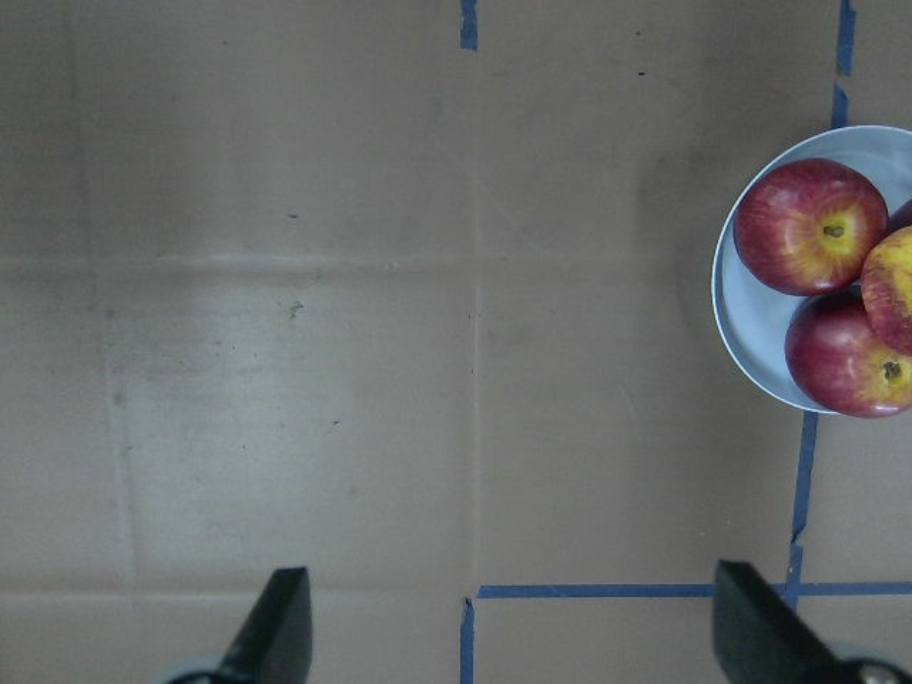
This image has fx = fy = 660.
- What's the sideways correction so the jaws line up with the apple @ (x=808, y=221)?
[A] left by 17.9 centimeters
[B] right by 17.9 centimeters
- [B]
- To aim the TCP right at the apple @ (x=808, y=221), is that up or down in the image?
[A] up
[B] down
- [A]
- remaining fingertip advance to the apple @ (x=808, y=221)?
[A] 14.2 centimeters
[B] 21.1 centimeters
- [B]
